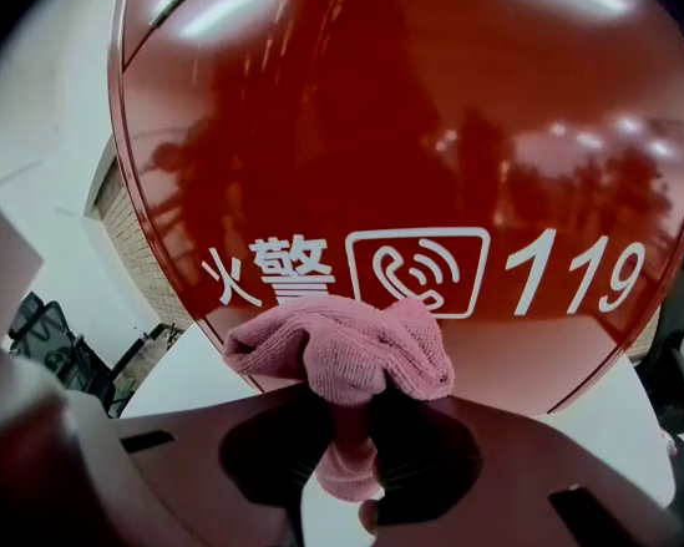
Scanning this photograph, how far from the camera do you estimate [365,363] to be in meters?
0.069

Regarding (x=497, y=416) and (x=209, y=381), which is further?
(x=209, y=381)

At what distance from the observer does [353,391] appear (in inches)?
2.88

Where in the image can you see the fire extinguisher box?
(394, 135)

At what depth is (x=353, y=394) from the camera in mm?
73

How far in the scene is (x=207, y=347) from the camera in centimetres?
29.3

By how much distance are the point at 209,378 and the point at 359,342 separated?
0.986 ft

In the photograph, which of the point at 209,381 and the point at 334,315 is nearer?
the point at 334,315

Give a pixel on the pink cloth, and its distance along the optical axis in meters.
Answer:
[339, 349], 0.072 meters

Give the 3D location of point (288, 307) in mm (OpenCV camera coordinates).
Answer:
(-25, 16, 87)

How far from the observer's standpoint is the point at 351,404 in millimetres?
74

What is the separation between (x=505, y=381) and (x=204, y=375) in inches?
14.53

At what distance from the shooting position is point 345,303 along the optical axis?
81mm

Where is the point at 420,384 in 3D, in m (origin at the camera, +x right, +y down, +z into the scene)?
(0.032, 0.045, 0.066)

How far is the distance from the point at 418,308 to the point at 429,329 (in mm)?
12

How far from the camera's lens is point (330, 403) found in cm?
7.6

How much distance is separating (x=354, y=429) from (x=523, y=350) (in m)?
0.097

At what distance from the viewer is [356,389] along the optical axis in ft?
0.238
